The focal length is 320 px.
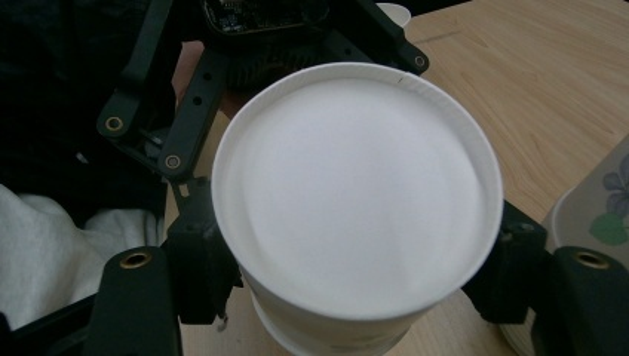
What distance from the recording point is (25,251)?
0.204 meters

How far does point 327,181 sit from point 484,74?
1.208ft

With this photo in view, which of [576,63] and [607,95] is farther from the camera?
[576,63]

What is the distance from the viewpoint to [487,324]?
204mm

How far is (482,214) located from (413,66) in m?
0.097

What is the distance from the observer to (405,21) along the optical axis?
33.0 cm

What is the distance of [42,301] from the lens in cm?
19.2

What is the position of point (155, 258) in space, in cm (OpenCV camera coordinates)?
(-3.2, 1.7, 6.5)

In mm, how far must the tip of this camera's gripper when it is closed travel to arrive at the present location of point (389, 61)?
76

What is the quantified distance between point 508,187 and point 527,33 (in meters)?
0.259

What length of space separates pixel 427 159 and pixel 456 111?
1.4 cm

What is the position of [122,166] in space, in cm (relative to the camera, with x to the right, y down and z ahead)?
(-19.0, -1.1, 31.8)

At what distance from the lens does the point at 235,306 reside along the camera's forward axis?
240 mm

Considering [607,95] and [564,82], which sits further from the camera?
[564,82]

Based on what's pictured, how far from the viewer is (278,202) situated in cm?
7.1

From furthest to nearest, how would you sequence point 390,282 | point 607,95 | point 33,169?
point 607,95 → point 33,169 → point 390,282

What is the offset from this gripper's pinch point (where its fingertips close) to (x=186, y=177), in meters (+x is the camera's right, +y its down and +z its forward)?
(-0.054, -0.007, 0.001)

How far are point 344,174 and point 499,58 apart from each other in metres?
0.399

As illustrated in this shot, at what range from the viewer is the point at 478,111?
0.328 meters

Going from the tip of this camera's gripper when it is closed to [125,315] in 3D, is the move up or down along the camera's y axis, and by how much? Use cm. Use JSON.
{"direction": "down", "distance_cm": 1.6}

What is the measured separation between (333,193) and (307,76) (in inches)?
1.19

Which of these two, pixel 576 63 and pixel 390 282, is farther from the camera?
pixel 576 63

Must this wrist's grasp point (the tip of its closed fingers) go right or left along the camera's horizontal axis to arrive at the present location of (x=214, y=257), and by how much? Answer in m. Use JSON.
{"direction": "left", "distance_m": 0.031}

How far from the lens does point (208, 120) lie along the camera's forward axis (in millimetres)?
118

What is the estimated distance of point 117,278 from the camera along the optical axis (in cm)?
6.1

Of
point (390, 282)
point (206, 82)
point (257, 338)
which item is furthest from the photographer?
point (257, 338)

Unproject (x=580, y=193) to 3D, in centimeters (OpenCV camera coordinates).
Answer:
(10.6, 0.6, 12.7)
